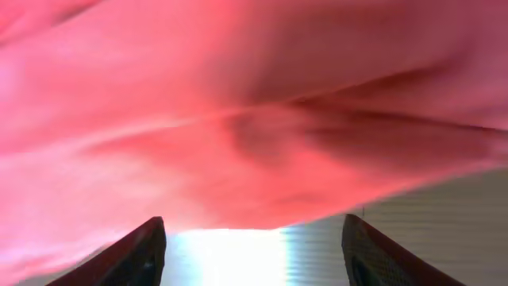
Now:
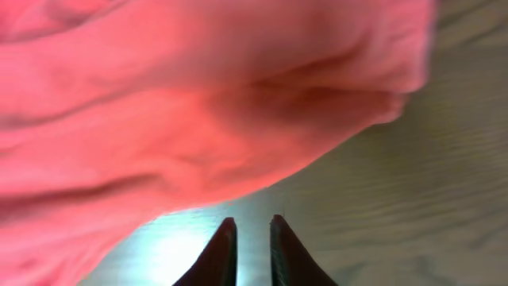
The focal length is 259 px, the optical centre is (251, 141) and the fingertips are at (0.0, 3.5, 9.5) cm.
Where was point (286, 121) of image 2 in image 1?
[331, 155]
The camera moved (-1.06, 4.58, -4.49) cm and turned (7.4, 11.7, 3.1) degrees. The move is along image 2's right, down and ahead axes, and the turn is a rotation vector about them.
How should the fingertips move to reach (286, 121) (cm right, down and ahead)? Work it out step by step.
Same point in image 1: (331, 155)
Lens distortion: small
Without the rotation = (331, 155) rotated by (-7.4, -11.7, -3.1) degrees = (278, 185)
Shift in y = 185 − 121 = 64 px
Pixels from centre = 185 − 141 = 44 px
Depth = (focal length × move down − pixels from centre × move ahead) / shift = (259 × 4.58 − 44 × (-4.49)) / 64 = (1186.22 − (-197.56)) / 64 = 1383.78 / 64 = 21.6 cm
Right of the camera = (x − centre x) × depth / focal length = (286 − 251) × 21.6 / 259 = 2.9 cm
Down from the camera = (y − centre y) × depth / focal length = (121 − 141) × 21.6 / 259 = -1.7 cm
Offset = (right, down, depth) − fingertips = (2.9, -1.7, 21.6) − (0.0, 3.5, 9.5) = (2.9, -5.2, 12.1) cm
Between the fingers? no
